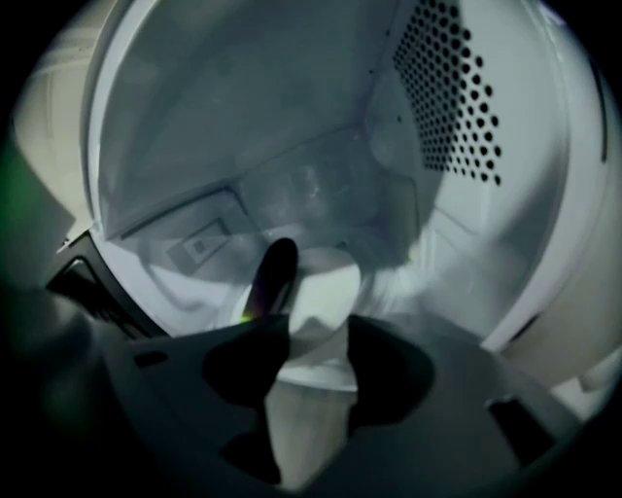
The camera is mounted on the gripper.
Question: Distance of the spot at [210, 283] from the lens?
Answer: about 210 millimetres

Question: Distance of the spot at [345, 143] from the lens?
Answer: about 205 millimetres

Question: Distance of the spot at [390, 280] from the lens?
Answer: about 130 millimetres

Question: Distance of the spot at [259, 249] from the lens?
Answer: about 313 millimetres

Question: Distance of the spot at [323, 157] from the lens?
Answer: about 225 millimetres

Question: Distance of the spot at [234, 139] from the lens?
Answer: about 131 millimetres

